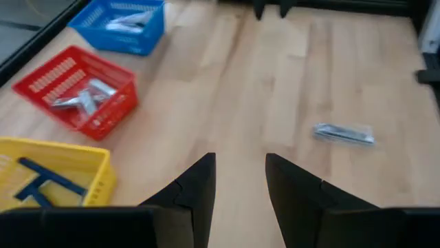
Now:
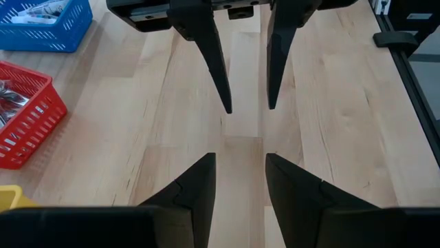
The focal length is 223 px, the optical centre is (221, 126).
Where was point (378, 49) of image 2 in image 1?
[419, 85]
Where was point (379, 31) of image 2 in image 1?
[424, 68]
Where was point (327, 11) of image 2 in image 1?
[372, 44]
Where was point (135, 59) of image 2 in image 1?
[195, 67]
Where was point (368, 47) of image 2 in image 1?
[409, 82]
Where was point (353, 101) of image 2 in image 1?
[385, 129]
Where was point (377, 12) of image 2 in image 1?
[424, 50]
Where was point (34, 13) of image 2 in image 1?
[123, 22]
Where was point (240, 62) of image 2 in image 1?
[284, 81]
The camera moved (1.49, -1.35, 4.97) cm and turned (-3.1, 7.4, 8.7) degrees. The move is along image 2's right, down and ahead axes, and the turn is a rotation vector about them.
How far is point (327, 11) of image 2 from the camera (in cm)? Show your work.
Match in image 1: (372, 44)
Lens distortion: small
With the camera's turn undone = (372, 44) rotated by (3.1, -7.4, -8.7) degrees = (322, 17)
Parallax in y = 17 - 11 = 6 px, too small to triangulate
Estimated depth ≈ 38.9 cm
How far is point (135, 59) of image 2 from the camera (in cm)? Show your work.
Match in image 1: (195, 67)
Lens distortion: small
With the camera's turn undone = (195, 67) rotated by (3.1, -7.4, -8.7) degrees = (155, 59)
Parallax in x = 155 - 135 = 20 px
Pixels from centre = 155 - 221 = -66 px
Depth = (focal length * move right - pixels from centre * move ahead) / parallax = (223 * 1.49 - (-66) * 4.97) / 20 = (332.27 - (-328.02)) / 20 = 660.29 / 20 = 33.0 cm
